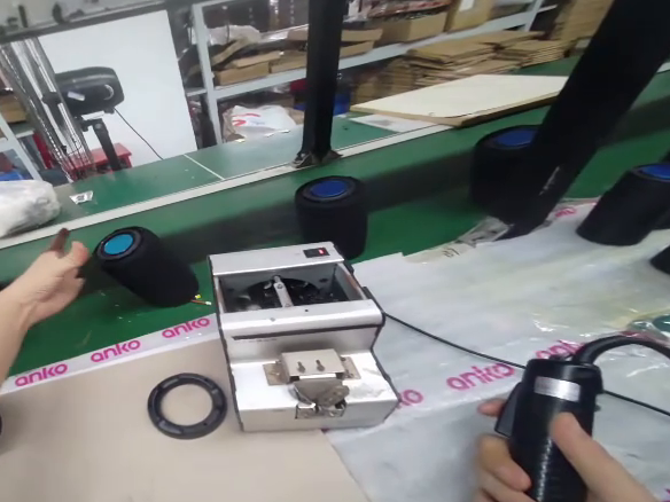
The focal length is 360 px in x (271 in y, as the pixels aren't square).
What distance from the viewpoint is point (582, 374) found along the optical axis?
13.46 inches

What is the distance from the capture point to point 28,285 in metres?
0.278

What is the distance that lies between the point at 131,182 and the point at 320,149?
0.609 m

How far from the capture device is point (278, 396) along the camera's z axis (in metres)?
0.297

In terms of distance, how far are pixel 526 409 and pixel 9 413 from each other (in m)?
0.470

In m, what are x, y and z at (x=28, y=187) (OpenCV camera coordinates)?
(-0.630, -0.193, 0.606)

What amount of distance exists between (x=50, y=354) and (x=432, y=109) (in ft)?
3.845

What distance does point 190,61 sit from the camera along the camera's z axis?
1.765 metres

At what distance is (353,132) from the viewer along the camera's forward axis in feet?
3.536

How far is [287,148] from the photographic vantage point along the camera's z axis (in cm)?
98.3

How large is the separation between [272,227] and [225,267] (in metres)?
0.302

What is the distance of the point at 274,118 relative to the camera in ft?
6.745

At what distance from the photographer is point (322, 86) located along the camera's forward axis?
2.431ft

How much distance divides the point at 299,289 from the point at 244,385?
141mm

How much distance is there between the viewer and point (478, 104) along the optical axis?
1099mm

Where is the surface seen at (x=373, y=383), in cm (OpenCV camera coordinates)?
(2.8, 14.2, 32.3)

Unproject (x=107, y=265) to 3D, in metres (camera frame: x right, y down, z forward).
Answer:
(-0.253, 0.022, 0.363)
